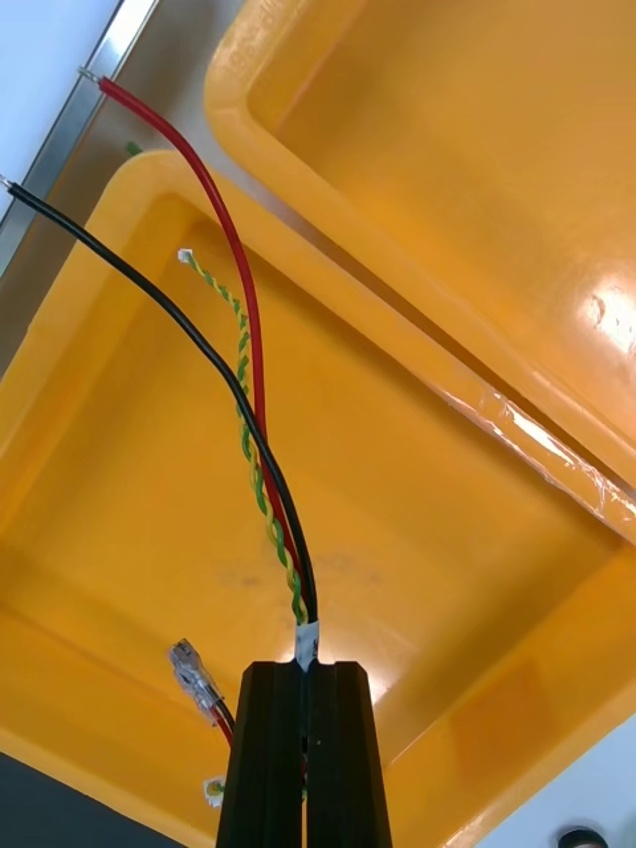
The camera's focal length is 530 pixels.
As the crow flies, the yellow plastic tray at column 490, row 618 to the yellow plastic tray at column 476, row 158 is 260 millimeters.
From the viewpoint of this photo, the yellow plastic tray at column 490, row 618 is 323 millimeters away.
